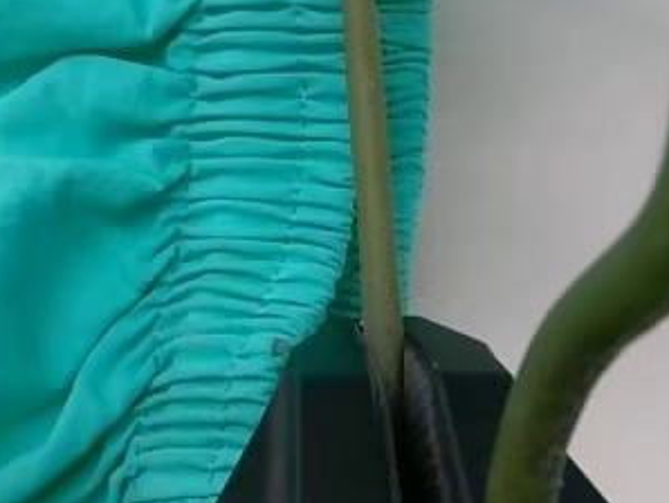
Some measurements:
the spot at (x=66, y=97) minus the spot at (x=328, y=382) depth (m): 0.029
depth reading for the spot at (x=151, y=223) (m): 0.102
the spot at (x=389, y=328) observed depth (m): 0.085
spatial distance the spot at (x=66, y=97) to the spot at (x=389, y=328) (m): 0.049
the spot at (x=97, y=369) observed depth (m): 0.096
the spot at (x=241, y=313) camera distance (m): 0.098
the spot at (x=182, y=481) range from camera (m): 0.092
